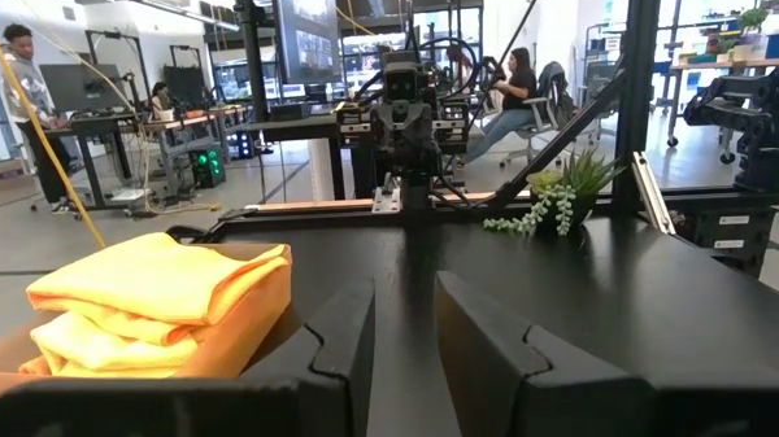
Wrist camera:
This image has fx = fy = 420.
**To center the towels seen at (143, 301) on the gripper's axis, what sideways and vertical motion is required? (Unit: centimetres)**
Move 19.4 centimetres left and 12.3 centimetres down.

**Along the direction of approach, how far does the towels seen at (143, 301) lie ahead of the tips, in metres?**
The towels seen at (143, 301): 0.201 metres.

